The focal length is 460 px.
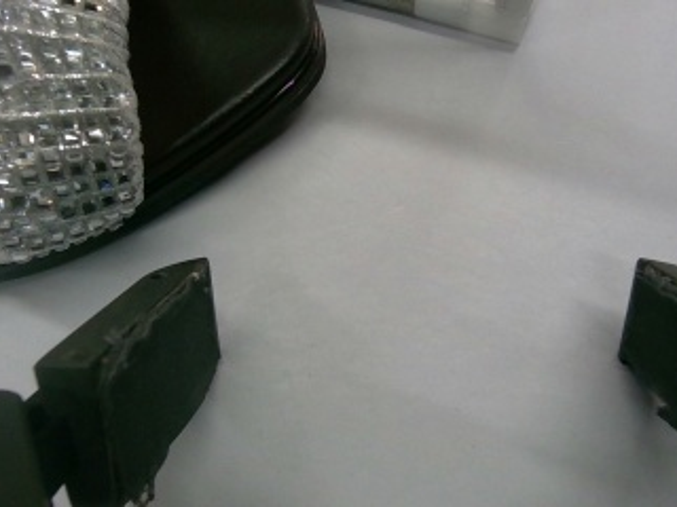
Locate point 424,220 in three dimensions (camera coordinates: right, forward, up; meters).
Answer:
(0.023, 0.120, 0.009)

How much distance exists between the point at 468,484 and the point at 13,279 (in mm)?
117

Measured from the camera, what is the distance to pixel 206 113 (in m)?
0.123

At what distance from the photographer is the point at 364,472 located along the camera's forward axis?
9.4 cm

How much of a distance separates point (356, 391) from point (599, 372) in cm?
5.5

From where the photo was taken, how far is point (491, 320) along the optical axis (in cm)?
10.6

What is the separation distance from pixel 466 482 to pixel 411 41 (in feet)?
0.434

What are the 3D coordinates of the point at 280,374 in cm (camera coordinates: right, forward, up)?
(-1.3, 10.4, -2.7)

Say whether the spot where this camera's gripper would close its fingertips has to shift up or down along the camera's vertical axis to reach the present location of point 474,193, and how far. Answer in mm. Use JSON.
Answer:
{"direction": "up", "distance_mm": 23}

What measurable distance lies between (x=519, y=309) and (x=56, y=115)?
0.347 feet

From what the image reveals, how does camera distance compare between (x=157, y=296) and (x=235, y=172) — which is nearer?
(x=157, y=296)

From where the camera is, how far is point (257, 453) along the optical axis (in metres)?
0.097

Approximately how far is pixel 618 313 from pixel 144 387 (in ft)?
0.332

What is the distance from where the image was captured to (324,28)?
0.514 feet

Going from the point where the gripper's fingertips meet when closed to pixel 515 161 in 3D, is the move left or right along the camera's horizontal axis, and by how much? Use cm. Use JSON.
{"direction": "right", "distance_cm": 3.2}

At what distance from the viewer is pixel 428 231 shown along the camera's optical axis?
118 millimetres

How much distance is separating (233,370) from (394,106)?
0.290 ft

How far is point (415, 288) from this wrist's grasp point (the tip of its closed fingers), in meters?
0.002

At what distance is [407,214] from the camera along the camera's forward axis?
4.76 inches

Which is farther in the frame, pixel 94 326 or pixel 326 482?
pixel 326 482

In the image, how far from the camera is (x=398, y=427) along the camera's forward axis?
97 millimetres

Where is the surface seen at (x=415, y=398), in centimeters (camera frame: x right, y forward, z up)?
(1.7, 9.9, -3.2)

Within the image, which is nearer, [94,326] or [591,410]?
[94,326]

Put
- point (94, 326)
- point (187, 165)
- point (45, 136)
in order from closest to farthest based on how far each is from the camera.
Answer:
point (94, 326), point (45, 136), point (187, 165)

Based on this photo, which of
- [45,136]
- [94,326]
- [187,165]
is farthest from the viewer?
[187,165]

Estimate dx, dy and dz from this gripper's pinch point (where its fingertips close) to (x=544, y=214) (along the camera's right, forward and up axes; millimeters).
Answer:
(36, 7, 17)

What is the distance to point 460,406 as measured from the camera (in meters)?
0.098
